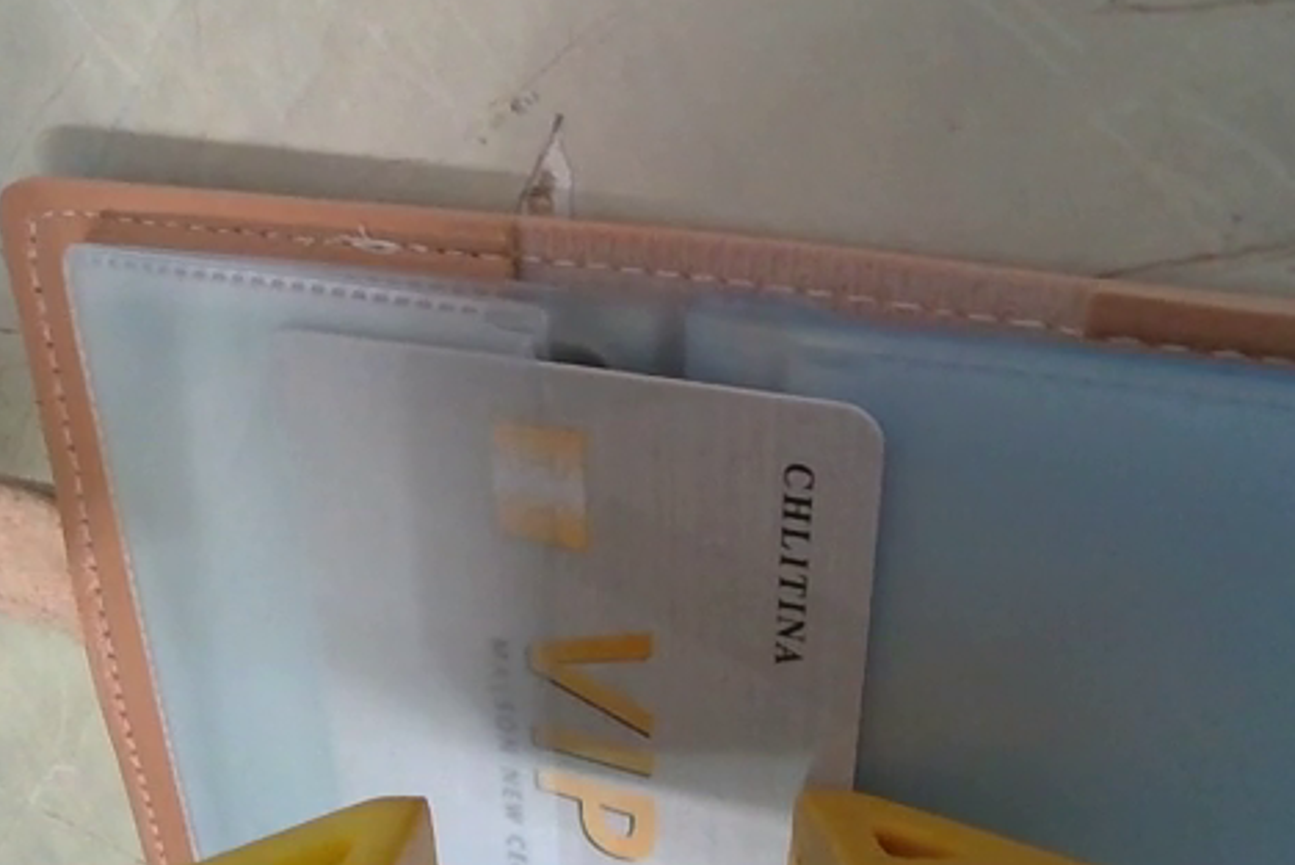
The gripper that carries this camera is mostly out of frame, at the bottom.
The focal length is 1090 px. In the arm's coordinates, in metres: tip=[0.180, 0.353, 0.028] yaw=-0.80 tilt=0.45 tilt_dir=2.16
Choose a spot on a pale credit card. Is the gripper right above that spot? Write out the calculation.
Pale credit card: pixel (583, 609)
Spot straight below the gripper: (645, 800)
Gap right in the image ≈ -0.006 m
Gap up in the image ≈ 0.018 m
Image right, in the arm's axes = (cos(yaw), sin(yaw)) = (cos(-0.80), sin(-0.80)) = (0.697, -0.717)
Image up, in the arm's axes = (-sin(yaw), cos(yaw)) = (0.717, 0.697)
Move = gap right · image right + gap up · image up = -0.006 · (0.697, -0.717) + 0.018 · (0.717, 0.697) = (0.009, 0.017) m
New position = tip + move = (0.180, 0.353) + (0.009, 0.017) = (0.189, 0.370) m
Length of the move = √(0.009² + 0.017²) = 0.019 m
Lined up (within 0.02 m)? 0.019 < 0.02, so yes
